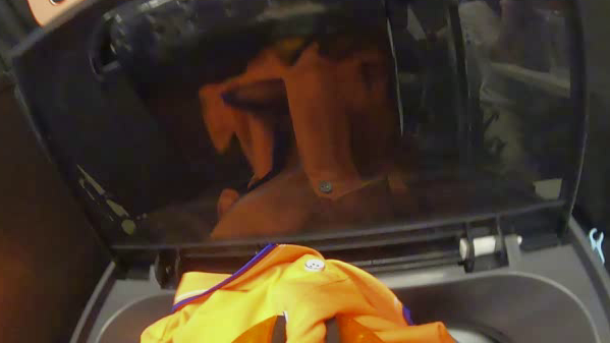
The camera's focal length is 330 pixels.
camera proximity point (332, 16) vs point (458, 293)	point (332, 16)
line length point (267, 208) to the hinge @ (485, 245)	6.1 inches
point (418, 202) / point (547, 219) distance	4.4 inches
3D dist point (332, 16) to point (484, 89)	3.9 inches
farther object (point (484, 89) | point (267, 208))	point (267, 208)
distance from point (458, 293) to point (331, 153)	5.5 inches
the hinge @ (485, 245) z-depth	7.8 inches
